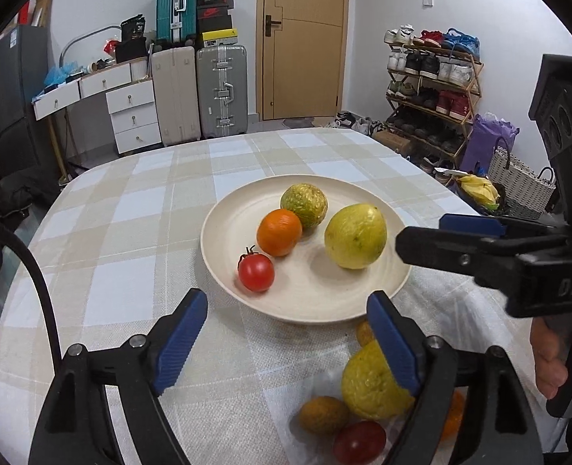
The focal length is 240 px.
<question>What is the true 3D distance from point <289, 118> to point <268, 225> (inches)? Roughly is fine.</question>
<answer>Roughly 106 inches.</answer>
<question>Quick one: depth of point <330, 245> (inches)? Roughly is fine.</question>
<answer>Estimated at 9 inches.</answer>
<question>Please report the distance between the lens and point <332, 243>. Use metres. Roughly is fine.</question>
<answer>It's 0.23 metres away.</answer>
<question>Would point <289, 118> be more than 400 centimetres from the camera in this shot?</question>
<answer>nope</answer>
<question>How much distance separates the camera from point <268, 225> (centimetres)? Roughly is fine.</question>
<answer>The depth is 25 centimetres.</answer>
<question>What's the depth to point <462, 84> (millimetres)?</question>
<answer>It's roughly 1072 millimetres from the lens.</answer>
